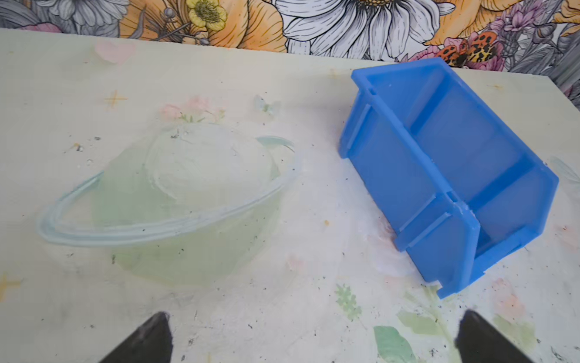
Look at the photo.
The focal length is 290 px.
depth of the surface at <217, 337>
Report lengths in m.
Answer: Approximately 0.278m.
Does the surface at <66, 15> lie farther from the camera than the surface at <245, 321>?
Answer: yes
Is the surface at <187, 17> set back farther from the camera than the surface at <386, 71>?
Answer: yes
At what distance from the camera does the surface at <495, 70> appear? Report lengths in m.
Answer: About 0.640m.
